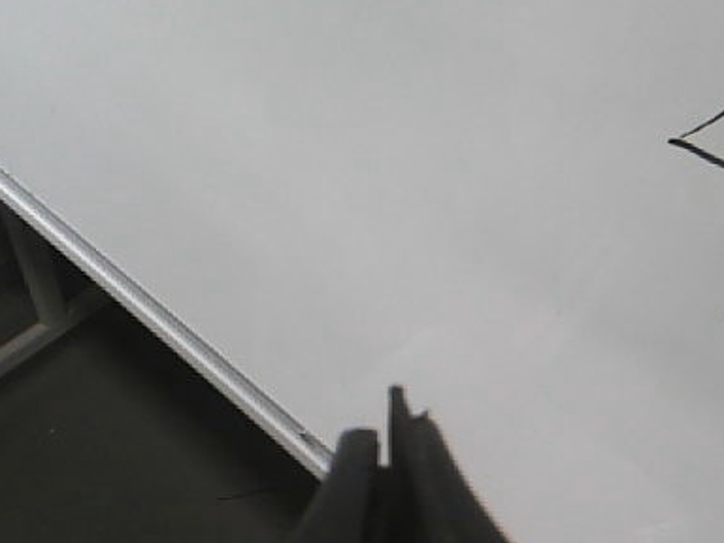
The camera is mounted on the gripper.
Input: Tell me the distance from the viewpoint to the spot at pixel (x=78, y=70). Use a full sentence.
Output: The spot at pixel (x=78, y=70) has a depth from the camera of 55.0 centimeters.
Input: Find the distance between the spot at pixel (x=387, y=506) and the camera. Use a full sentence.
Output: The distance between the lens and the spot at pixel (x=387, y=506) is 9.2 centimeters.
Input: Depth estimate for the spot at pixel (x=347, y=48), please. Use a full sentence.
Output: The camera sees the spot at pixel (x=347, y=48) at a depth of 44.4 centimeters.
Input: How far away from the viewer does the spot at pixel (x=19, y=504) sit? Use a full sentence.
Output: The range from the camera to the spot at pixel (x=19, y=504) is 124.1 centimeters.
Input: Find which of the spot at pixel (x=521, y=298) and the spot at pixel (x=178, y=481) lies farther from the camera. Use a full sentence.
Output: Of the spot at pixel (x=521, y=298) and the spot at pixel (x=178, y=481), the one farther from the camera is the spot at pixel (x=178, y=481).
